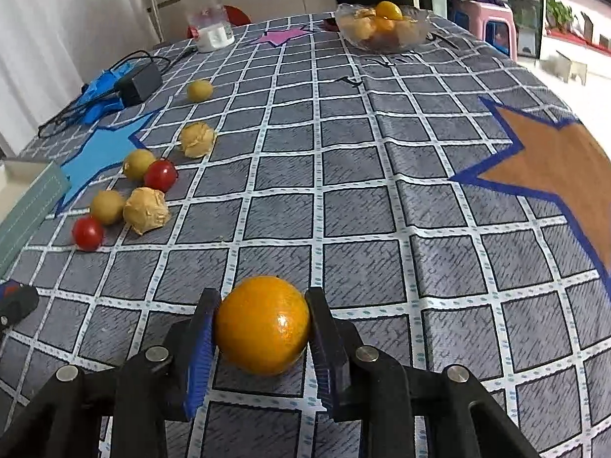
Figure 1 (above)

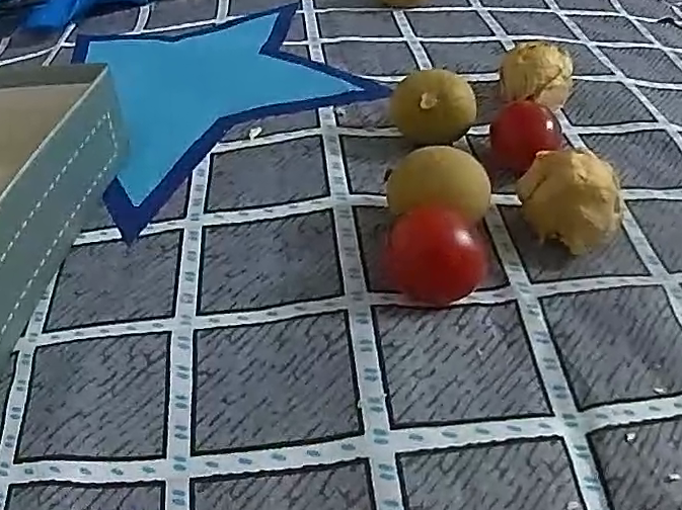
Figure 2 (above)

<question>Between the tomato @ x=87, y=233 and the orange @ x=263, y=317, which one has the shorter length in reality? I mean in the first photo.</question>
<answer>the tomato</answer>
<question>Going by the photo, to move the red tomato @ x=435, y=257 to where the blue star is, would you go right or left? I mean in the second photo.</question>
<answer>left</answer>
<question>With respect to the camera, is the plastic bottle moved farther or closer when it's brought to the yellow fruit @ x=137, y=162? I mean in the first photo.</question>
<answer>closer</answer>
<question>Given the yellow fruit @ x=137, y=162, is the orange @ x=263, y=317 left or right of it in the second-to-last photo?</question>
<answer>right</answer>
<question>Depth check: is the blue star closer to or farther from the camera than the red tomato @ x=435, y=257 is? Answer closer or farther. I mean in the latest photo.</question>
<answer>farther</answer>
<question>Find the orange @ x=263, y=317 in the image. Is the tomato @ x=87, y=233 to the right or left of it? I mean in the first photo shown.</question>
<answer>left</answer>
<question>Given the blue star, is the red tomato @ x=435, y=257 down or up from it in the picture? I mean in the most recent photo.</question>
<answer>down</answer>
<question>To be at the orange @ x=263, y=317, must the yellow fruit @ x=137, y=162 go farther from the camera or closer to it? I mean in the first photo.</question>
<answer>closer</answer>
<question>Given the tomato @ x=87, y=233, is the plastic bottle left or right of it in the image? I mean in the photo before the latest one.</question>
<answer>right</answer>
